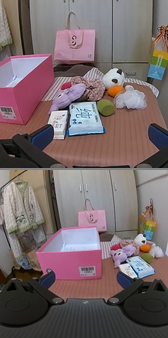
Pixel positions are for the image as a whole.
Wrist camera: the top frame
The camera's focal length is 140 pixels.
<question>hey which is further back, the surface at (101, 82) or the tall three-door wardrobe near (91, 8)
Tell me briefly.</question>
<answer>The tall three-door wardrobe near (91, 8), I'd say.</answer>
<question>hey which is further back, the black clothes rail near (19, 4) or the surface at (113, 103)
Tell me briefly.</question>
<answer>The black clothes rail near (19, 4), I'd say.</answer>
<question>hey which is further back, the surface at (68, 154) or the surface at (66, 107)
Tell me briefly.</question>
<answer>The surface at (66, 107), I'd say.</answer>
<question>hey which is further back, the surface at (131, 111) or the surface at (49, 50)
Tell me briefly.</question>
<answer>The surface at (49, 50), I'd say.</answer>
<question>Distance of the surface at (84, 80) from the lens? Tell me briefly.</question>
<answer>About 47.0 cm.</answer>
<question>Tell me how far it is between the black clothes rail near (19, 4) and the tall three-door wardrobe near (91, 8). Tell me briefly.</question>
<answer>Looks like 56.4 cm.</answer>
